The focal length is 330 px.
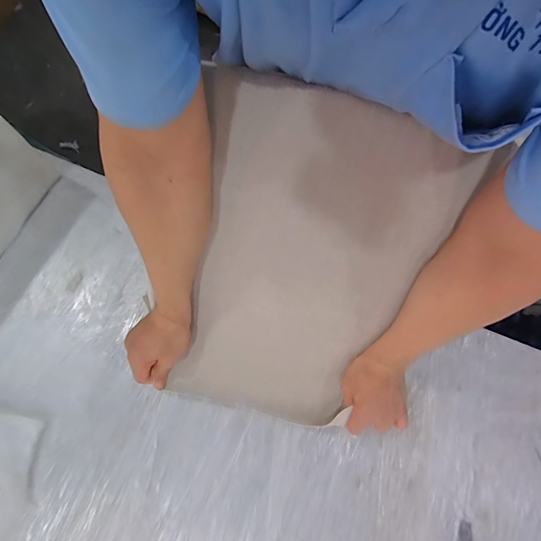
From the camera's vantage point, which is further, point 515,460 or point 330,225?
point 515,460

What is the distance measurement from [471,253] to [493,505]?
1.435ft

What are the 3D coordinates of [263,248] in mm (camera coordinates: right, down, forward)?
(-10, -28, 432)

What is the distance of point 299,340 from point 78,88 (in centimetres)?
181.9

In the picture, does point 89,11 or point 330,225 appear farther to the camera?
point 330,225

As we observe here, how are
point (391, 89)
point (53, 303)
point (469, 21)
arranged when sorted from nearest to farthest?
point (469, 21)
point (391, 89)
point (53, 303)

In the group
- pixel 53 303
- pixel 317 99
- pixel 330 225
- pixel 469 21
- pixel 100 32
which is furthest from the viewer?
pixel 53 303

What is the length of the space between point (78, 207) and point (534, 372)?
0.901 meters

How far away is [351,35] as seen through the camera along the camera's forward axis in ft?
0.729

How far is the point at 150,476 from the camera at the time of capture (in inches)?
19.71

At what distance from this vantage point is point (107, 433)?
51.6cm

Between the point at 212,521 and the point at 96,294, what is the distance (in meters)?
0.412

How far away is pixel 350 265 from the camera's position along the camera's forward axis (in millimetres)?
418

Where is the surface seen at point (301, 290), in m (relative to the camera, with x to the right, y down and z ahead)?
(0.043, 0.028, 0.450)

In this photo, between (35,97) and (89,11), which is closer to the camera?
(89,11)

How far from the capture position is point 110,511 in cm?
48.2

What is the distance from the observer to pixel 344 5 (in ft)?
0.657

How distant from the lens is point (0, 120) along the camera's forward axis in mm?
515

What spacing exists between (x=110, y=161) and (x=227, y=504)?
1.626ft

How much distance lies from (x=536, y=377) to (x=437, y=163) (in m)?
0.470

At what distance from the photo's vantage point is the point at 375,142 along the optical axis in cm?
33.6

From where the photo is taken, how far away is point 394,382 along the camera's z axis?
0.466m

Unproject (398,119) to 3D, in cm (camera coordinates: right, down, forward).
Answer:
(12.5, -14.8, 32.3)
